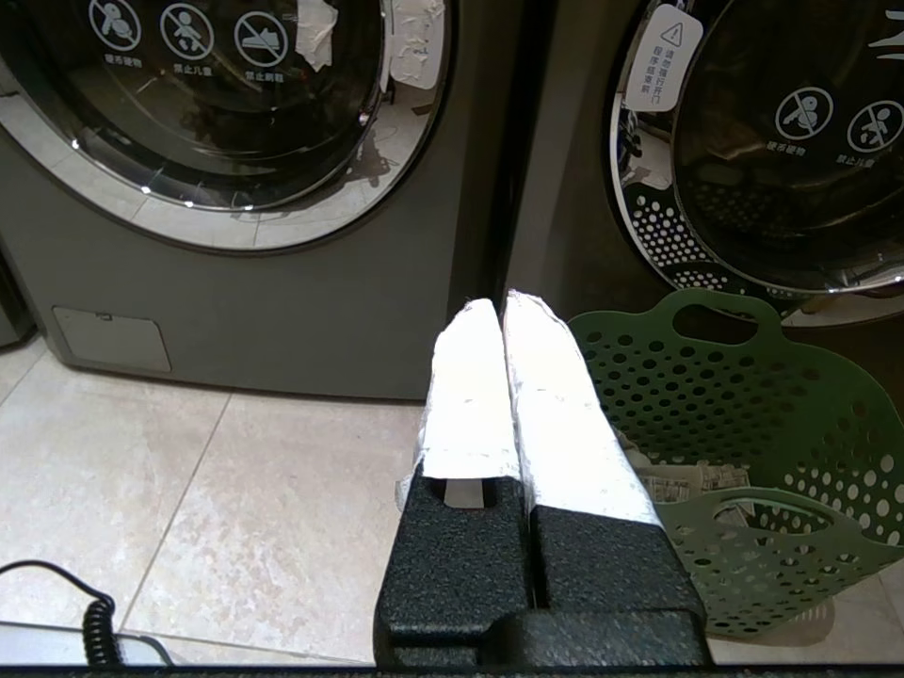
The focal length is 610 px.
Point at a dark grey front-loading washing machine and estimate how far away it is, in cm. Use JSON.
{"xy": [228, 152], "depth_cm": 73.2}
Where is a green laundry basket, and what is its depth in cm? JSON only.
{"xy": [764, 406], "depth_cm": 83.3}
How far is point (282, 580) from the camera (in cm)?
80.0
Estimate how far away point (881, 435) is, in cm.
71.3
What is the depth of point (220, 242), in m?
0.80
